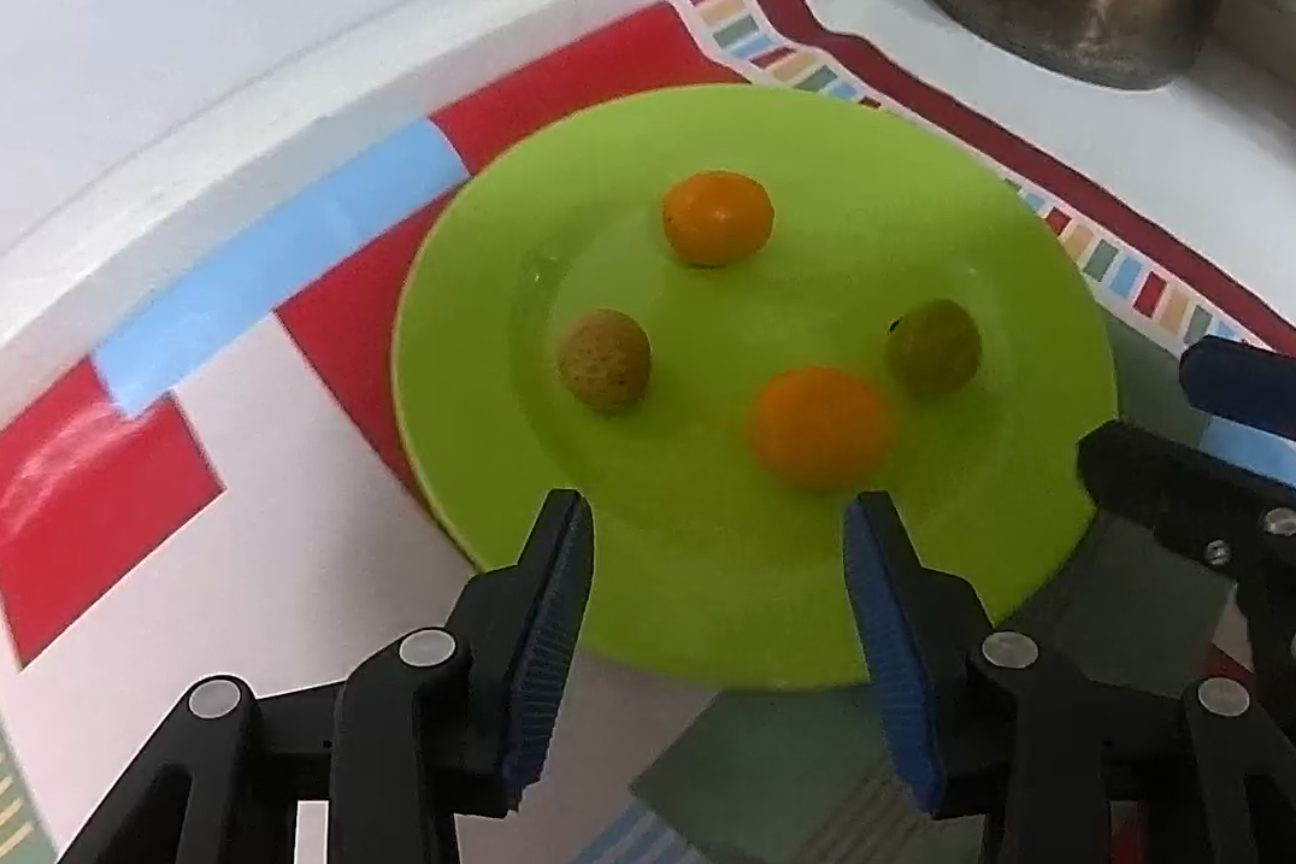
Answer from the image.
In this photo, the way the yellowish fruit at <602, 350> must go, left or right, to reach the large orange at <817, 427> is right.
The horizontal direction the yellowish fruit at <602, 350> must move in the image to reach the greenish fruit at <937, 339> is right.
Along the image's vertical axis, the yellowish fruit at <602, 350> is displaced from the green plate at <716, 568> in this direction: up.
The side of the image the green plate at <716, 568> must move toward to reach the greenish fruit at <937, 339> is the right.
The answer for where the large orange at <817, 427> is vertically in the image relative to the green plate at <716, 568> is up.
